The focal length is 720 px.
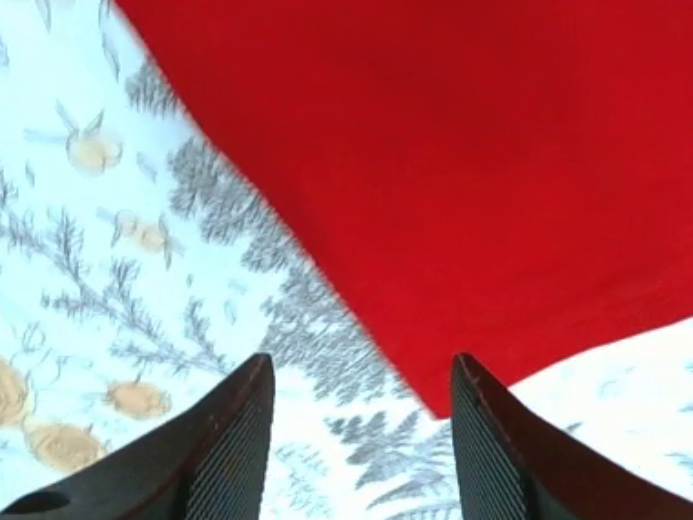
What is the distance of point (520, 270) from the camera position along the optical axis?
21.5cm

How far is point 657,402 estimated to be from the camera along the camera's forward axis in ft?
0.813

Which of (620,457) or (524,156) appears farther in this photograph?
(620,457)

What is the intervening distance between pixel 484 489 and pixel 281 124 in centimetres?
11.9

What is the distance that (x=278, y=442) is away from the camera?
0.261 m

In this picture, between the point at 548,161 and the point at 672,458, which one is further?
the point at 672,458

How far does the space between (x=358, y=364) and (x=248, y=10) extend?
119 mm

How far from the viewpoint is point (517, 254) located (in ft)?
0.695

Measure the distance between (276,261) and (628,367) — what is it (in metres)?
0.124

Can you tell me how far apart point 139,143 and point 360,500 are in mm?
165

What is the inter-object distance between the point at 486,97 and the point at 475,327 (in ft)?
0.255

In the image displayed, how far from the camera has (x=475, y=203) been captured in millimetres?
202

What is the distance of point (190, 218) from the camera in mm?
205

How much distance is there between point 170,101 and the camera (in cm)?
18.5

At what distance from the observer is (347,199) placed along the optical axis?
201 mm

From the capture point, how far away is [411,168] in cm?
19.5

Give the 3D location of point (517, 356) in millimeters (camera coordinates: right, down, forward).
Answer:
(56, 32, 235)

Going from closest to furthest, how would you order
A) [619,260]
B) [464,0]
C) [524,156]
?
[464,0], [524,156], [619,260]

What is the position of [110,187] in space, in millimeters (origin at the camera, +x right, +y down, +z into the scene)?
(-65, -20, 200)

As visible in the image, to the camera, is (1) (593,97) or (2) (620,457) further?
(2) (620,457)

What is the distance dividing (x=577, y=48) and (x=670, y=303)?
0.303 feet

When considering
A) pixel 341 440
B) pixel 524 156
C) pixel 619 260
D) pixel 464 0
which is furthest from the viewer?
pixel 341 440

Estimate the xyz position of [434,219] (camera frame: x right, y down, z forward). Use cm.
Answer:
(2.5, -1.1, 20.5)
